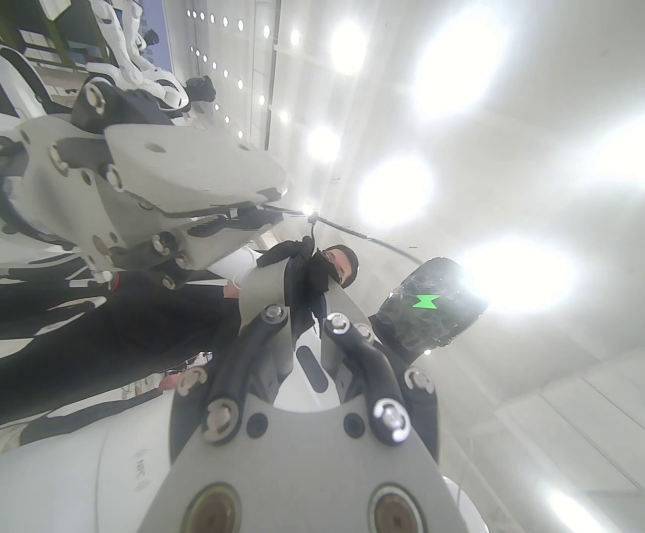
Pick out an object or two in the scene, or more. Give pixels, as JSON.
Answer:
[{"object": "zip tie", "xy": [362, 235]}]

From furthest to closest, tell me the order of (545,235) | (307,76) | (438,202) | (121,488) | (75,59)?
1. (307,76)
2. (438,202)
3. (545,235)
4. (75,59)
5. (121,488)

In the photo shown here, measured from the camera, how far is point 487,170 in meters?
2.803

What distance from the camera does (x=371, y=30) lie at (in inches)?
135.68

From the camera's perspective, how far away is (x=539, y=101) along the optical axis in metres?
2.327

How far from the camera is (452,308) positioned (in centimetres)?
45.8

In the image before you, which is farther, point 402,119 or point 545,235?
point 402,119

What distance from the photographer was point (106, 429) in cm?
29.3

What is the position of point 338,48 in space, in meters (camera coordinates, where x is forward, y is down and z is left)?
(3.867, -3.719, -0.484)

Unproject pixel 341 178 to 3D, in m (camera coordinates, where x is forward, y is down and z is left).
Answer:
(4.552, -1.738, -0.642)

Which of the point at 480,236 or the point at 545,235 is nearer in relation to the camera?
the point at 545,235

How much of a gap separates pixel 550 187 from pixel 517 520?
15.969 ft

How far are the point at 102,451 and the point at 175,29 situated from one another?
23.292 feet

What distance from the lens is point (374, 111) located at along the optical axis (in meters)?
3.760

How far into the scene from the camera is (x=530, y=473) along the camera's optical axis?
123.56 inches

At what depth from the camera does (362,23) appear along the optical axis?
11.511ft

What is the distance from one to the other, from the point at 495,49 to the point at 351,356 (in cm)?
400.8

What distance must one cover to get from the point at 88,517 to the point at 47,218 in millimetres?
313
